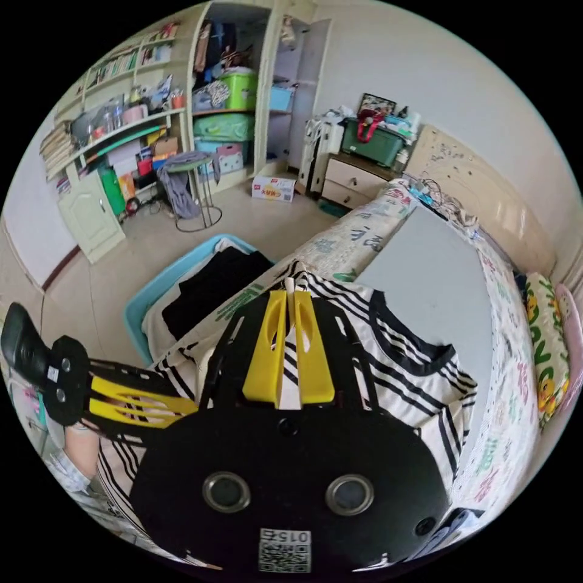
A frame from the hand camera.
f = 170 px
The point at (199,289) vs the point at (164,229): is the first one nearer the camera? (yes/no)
Yes.

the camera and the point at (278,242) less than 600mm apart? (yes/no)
No.

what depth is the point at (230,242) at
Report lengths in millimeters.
About 637mm from the camera.

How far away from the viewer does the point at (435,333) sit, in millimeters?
The depth is 263mm.

